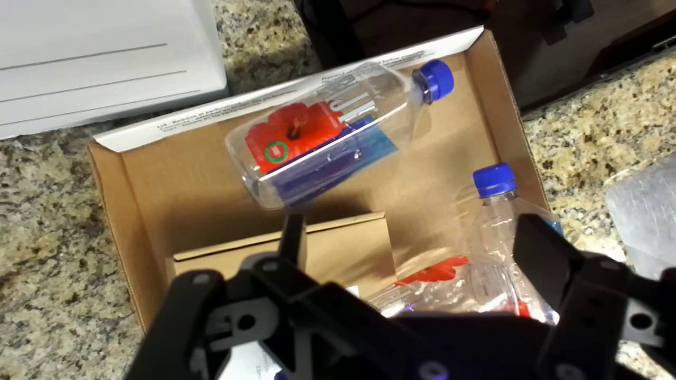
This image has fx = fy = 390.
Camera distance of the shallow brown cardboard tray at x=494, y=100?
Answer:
0.336 m.
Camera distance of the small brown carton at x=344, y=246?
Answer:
0.307 m.
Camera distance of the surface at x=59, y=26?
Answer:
0.174 m.
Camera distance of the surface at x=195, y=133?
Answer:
0.321 m.
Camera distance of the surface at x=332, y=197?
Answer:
0.337 m.
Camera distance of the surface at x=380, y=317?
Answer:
0.087 m.
